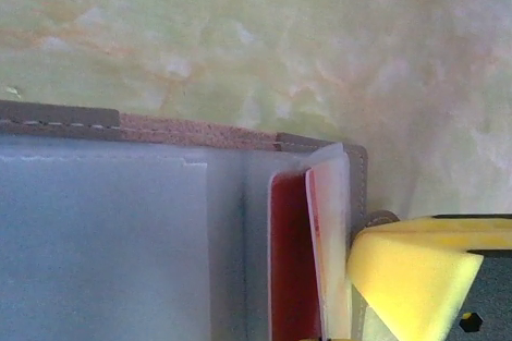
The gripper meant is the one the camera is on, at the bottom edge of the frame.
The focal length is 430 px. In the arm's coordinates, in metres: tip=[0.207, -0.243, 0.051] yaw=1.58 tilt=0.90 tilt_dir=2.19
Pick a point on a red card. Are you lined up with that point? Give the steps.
Red card: at (293, 257)
Where the gripper would land if it went straight down: (263, 313)
Offset right in the image ≈ 0.008 m
Offset up in the image ≈ 0.014 m
Image right, in the arm's axes = (cos(yaw), sin(yaw)) = (cos(1.58), sin(1.58)) = (-0.009, 1.000)
Image up, in the arm's axes = (-sin(yaw), cos(yaw)) = (-1.000, -0.009)
Move = offset right × image right + offset up × image up = 0.008 × (-0.009, 1.000) + 0.014 × (-1.000, -0.009) = (-0.014, 0.008) m
New position = tip + move = (0.207, -0.243) + (-0.014, 0.008) = (0.193, -0.235) m
Distance to move = √((-0.014)² + 0.008²) = 0.016 m
Lined up (within 0.02 m)? 0.016 < 0.02, so yes
